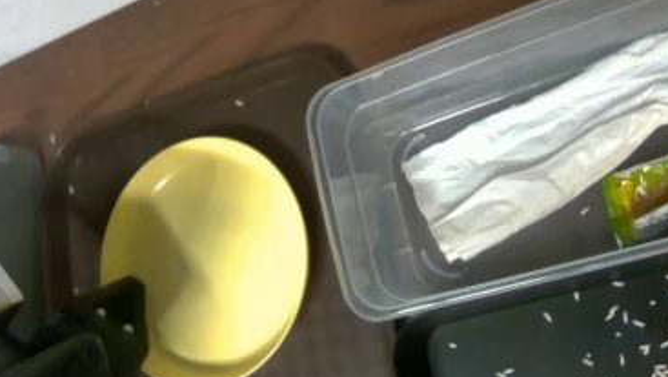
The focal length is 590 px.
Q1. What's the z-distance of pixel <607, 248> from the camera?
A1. Approximately 34.1 centimeters

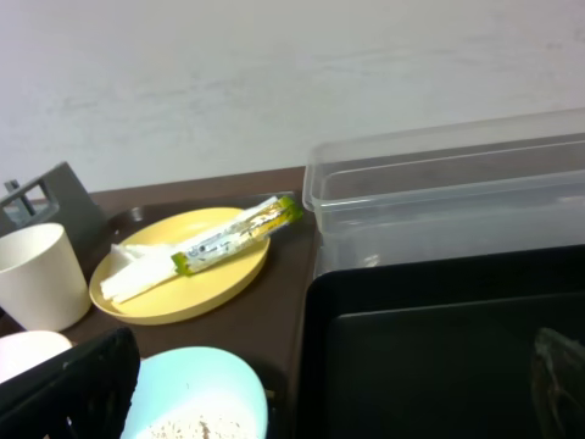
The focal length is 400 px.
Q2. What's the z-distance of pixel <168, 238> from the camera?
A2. Approximately 49.5 centimeters

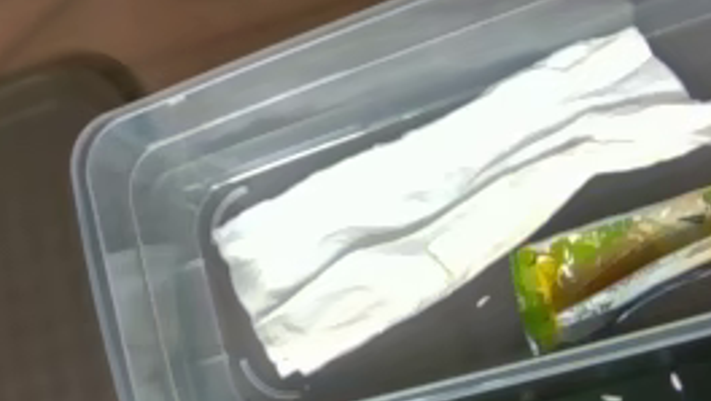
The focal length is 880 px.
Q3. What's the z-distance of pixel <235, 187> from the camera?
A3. Approximately 40.8 centimeters

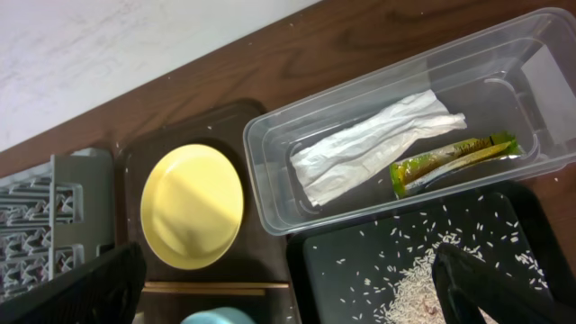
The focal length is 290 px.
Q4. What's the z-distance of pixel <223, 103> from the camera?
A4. Approximately 47.4 centimeters

